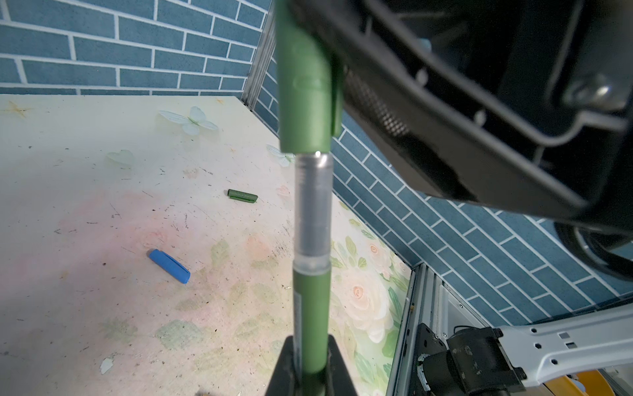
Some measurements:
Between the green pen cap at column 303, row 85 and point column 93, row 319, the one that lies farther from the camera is point column 93, row 319.
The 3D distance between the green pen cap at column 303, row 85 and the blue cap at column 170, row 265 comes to 32.1 cm.
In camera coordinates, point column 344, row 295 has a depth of 43.1 cm.
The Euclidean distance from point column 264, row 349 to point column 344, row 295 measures 18.5 cm.
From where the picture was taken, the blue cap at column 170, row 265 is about 29.6 cm away.
